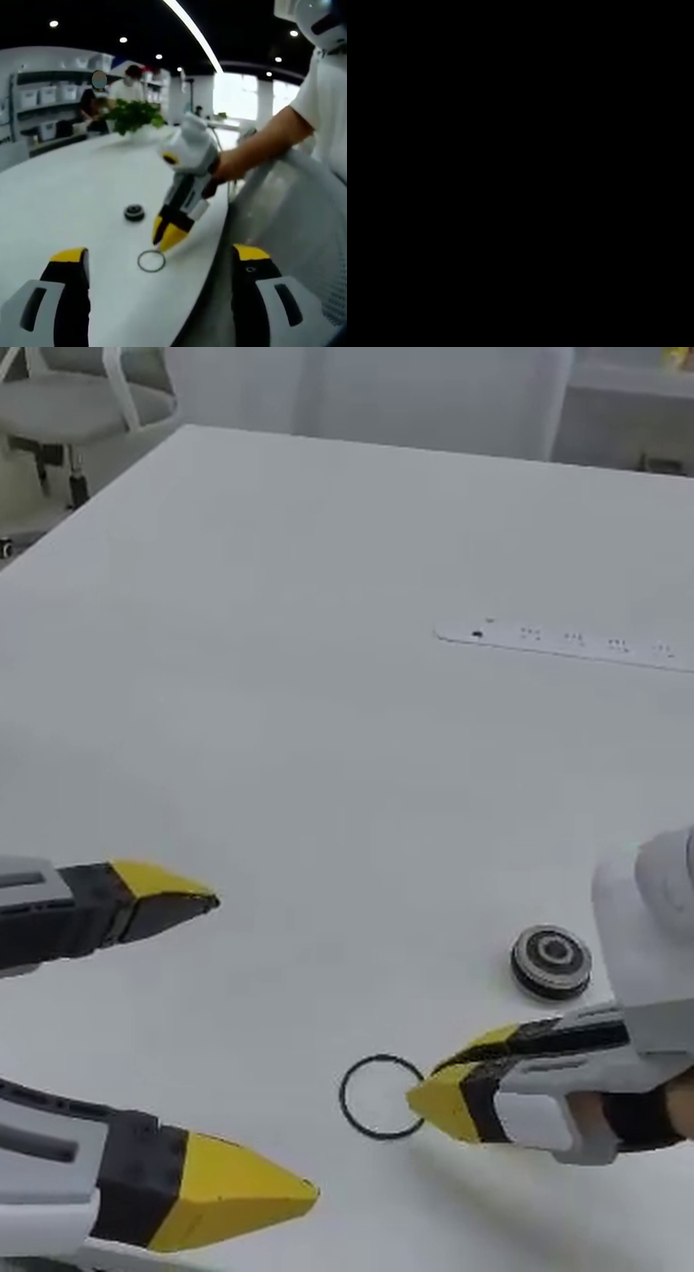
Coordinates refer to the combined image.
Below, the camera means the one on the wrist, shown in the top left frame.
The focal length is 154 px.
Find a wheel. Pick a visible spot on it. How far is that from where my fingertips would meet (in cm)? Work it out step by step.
Where the fingertips would meet: at (160, 250), depth ≈ 11.6 cm
Wheel: at (134, 213), depth ≈ 30.8 cm
Forward = object depth − fingertip depth = 30.8 − 11.6 = 19.2 cm
Right of the fingertips ≈ -4.7 cm
Down from the fingertips ≈ 1.3 cm
Straight-line distance = √(forward² + right² + down²) = √(19.2² + (-4.7)² + 1.3²) = 19.8 cm
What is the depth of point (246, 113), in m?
4.090
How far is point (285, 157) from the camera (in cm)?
22.8
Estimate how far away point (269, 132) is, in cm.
24.2
